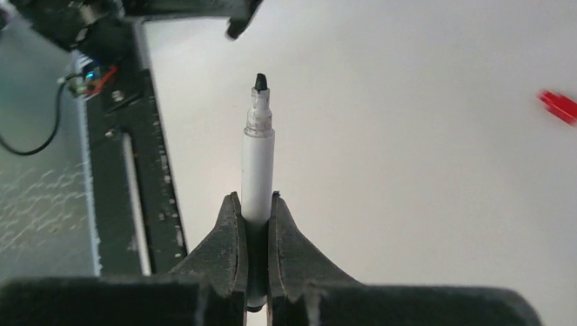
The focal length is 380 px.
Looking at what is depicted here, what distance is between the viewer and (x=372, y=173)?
36.7cm

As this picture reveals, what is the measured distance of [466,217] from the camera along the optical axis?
12.91 inches

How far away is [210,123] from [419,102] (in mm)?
236

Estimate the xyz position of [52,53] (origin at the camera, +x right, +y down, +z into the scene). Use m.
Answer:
(-0.402, -0.187, 0.608)

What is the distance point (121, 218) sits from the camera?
1.474ft

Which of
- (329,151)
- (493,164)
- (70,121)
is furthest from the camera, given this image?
(70,121)

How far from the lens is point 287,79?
432mm

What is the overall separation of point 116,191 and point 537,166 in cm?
45.0

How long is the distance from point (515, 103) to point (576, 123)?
0.152 ft

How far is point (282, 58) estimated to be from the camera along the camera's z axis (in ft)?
1.456

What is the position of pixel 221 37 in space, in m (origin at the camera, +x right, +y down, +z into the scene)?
(-0.089, -0.165, 0.488)

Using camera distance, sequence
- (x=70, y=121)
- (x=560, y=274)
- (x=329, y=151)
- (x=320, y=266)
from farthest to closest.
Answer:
(x=70, y=121) → (x=329, y=151) → (x=560, y=274) → (x=320, y=266)

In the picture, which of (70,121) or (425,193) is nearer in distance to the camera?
(425,193)

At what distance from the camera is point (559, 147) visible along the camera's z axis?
1.052 ft

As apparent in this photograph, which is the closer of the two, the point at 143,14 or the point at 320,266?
the point at 320,266

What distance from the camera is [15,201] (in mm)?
530

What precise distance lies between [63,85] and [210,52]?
26.7cm

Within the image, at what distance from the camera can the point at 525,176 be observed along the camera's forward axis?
1.057 ft

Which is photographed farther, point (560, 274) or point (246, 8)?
point (560, 274)

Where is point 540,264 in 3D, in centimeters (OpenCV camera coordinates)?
(19.4, 7.9, 30.1)

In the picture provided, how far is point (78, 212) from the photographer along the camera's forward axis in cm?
47.8

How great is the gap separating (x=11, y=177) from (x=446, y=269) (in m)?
0.610

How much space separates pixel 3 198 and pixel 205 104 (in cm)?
36.7
